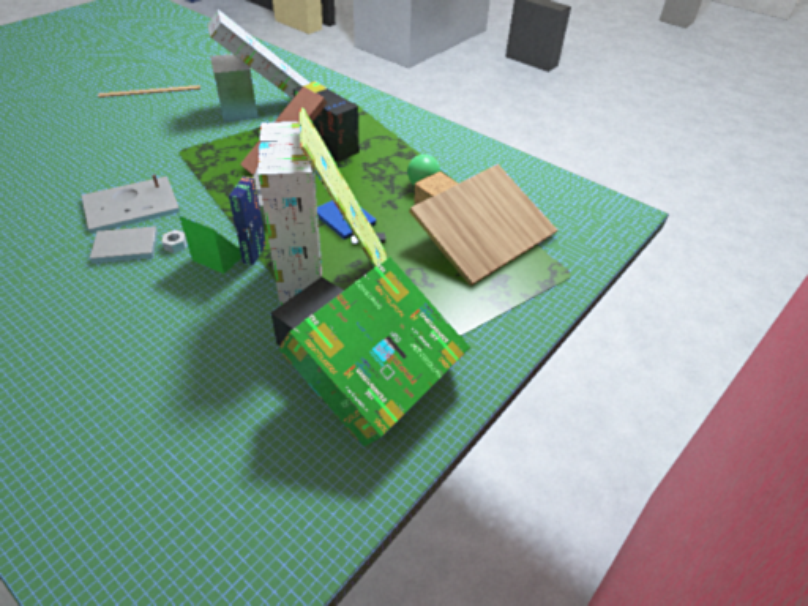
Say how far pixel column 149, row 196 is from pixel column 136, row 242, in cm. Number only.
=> 10.1
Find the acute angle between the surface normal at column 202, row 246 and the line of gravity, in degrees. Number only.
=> 90
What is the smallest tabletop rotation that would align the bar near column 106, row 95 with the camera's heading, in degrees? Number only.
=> 74
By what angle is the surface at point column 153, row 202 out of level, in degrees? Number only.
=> 1
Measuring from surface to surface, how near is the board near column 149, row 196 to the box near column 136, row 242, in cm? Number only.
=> 1.2
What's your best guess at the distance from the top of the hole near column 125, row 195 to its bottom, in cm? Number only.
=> 0.5
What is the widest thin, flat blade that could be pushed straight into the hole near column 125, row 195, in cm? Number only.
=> 3.2
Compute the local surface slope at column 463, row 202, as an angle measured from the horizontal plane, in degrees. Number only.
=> 21
